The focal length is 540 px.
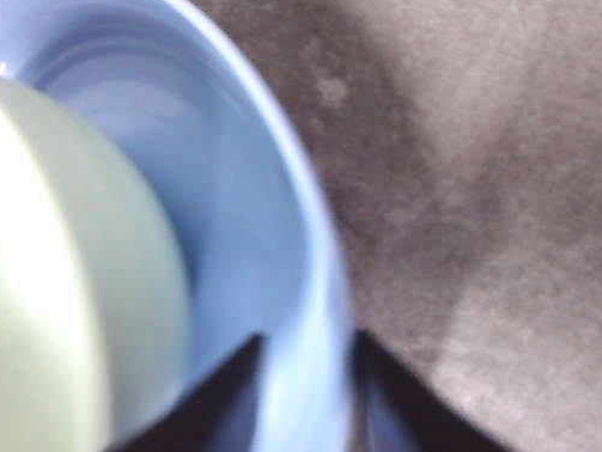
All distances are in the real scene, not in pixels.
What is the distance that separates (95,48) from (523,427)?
16.8cm

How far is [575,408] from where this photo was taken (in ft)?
0.414

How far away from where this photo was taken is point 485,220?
0.426ft

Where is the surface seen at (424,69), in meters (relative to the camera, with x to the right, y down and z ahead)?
(0.030, -0.038, 0.132)

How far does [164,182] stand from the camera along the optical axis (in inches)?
6.56

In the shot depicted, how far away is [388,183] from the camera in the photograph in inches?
5.50

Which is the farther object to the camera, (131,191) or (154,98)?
(154,98)

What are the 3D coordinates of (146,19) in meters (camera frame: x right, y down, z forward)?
(-0.046, -0.062, 0.161)

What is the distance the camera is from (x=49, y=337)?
17.4 centimetres

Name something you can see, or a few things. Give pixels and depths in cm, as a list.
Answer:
- bowl [10, 294]: 18.1 cm

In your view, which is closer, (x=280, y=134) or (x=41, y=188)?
(x=41, y=188)

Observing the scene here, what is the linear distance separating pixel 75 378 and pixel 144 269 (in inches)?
2.45

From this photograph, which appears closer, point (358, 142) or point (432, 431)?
point (432, 431)

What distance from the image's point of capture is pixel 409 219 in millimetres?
138

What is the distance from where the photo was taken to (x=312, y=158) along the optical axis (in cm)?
14.9

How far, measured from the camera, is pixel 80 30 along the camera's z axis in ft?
0.585

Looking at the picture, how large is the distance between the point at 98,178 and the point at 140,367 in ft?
0.140

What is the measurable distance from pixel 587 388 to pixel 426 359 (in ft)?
0.122
